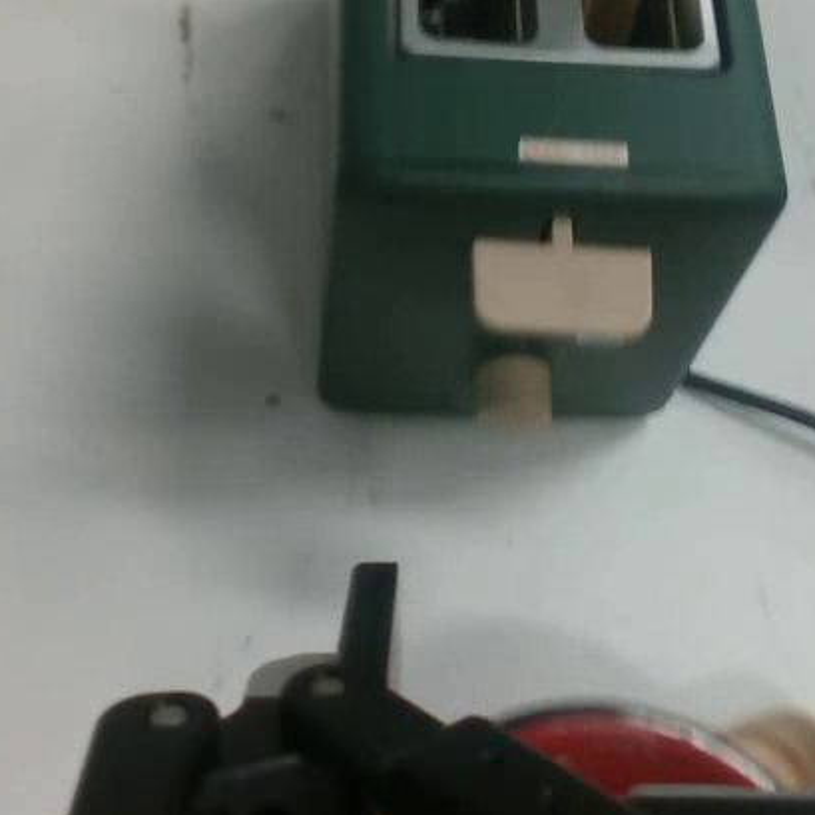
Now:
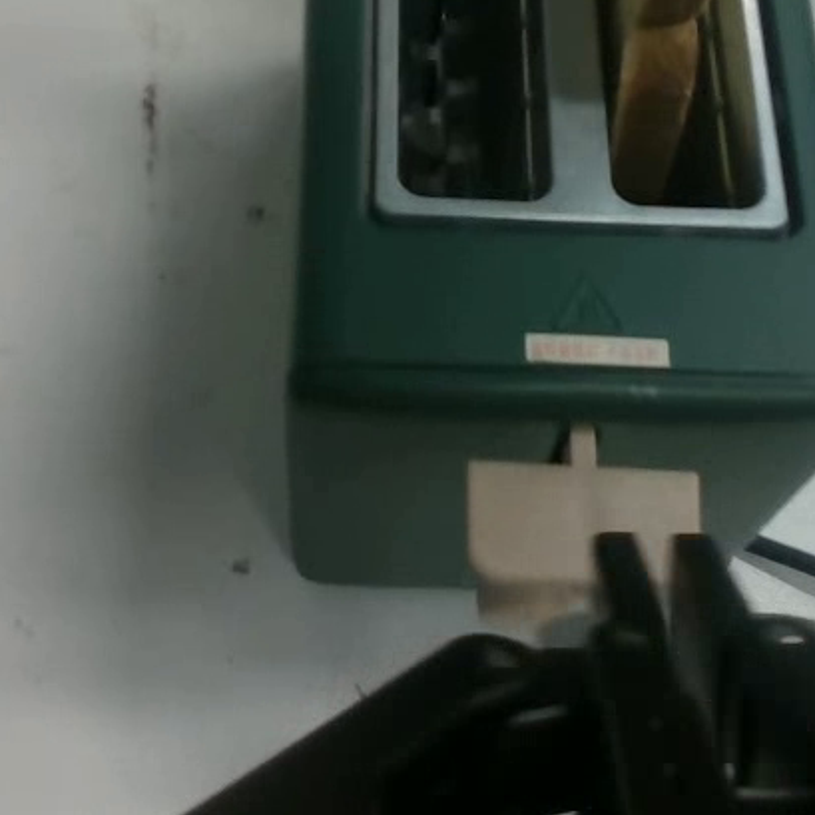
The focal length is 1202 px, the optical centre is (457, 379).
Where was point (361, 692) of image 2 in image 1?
[375, 502]
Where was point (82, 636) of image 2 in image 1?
[142, 450]
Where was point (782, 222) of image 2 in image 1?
[716, 62]
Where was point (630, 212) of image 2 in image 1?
[598, 53]
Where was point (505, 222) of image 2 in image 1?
[501, 59]
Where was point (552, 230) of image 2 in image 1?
[538, 67]
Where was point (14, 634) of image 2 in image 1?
[85, 448]
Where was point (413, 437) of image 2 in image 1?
[430, 226]
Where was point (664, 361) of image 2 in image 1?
[624, 161]
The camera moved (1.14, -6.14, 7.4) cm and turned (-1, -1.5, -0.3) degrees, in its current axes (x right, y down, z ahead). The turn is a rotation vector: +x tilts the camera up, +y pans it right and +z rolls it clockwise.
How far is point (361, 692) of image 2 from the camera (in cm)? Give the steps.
Match in image 1: (375, 502)
Lens distortion: small
Corrected for the turn = (375, 502) rotated by (1, 1.5, 0.3) degrees = (406, 480)
Disparity in y = 480 − 692 = -212 px
Pixels from centre = 480 − 379 = 101 px
Depth = (focal length × move down − pixels from centre × move ahead) ÷ disparity = (1202 × (-6.14) − 101 × 7.4) ÷ (-212) = (-7380.28 − 747.4) ÷ (-212) = -8127.68 ÷ (-212) = 38.3 cm
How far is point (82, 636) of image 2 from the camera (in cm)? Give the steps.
Match in image 1: (142, 450)
Lens distortion: small
Corrected for the turn = (142, 450) rotated by (1, 1.5, 0.3) degrees = (175, 427)
Disparity in y = 427 − 636 = -209 px
Pixels from centre = 427 − 379 = 48 px
Depth = (focal length × move down − pixels from centre × move ahead) ÷ disparity = (1202 × (-6.14) − 48 × 7.4) ÷ (-209) = (-7380.28 − 355.2) ÷ (-209) = -7735.48 ÷ (-209) = 37.0 cm
